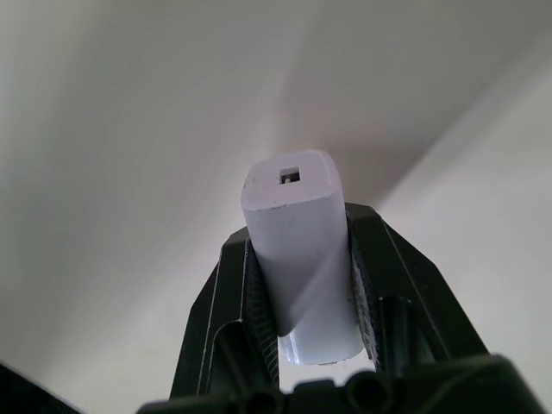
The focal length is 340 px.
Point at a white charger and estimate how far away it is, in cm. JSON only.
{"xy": [302, 260], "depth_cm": 7.3}
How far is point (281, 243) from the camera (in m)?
0.072
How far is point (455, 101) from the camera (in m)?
0.093
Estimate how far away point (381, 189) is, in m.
0.109
